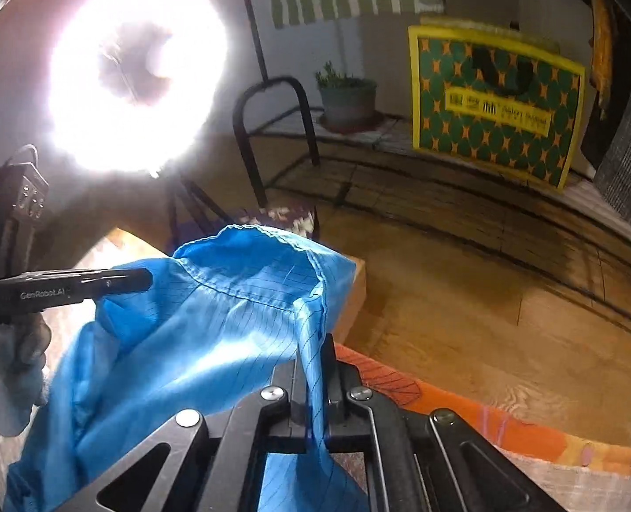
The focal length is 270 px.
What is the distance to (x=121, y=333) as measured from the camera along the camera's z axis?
0.556 ft

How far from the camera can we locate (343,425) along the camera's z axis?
68mm

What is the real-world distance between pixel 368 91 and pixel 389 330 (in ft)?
1.833

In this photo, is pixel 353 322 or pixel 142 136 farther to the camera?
pixel 353 322

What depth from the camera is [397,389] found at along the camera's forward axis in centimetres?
14.3

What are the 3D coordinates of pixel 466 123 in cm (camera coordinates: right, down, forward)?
(28.1, -24.8, 39.8)

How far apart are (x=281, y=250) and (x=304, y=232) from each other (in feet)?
0.987

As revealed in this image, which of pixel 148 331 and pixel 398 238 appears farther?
pixel 398 238

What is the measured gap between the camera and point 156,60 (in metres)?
0.222

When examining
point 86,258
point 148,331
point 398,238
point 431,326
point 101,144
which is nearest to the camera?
point 148,331

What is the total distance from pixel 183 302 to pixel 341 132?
59.8 cm

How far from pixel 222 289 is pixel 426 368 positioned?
0.442 meters

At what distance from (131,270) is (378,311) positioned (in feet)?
1.568

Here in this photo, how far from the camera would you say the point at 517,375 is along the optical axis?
394mm

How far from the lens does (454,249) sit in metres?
0.615

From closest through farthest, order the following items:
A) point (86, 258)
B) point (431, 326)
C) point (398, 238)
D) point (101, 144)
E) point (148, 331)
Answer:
point (148, 331)
point (101, 144)
point (86, 258)
point (431, 326)
point (398, 238)

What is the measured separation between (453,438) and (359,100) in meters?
0.680

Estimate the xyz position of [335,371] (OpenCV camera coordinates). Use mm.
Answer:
(7, 41, 90)

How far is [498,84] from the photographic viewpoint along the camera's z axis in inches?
12.11

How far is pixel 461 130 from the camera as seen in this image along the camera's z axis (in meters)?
0.413

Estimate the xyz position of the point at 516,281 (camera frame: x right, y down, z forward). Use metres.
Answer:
(0.495, 0.057, 0.521)

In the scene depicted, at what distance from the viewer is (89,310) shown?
25.5cm

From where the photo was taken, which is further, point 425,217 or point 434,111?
point 425,217
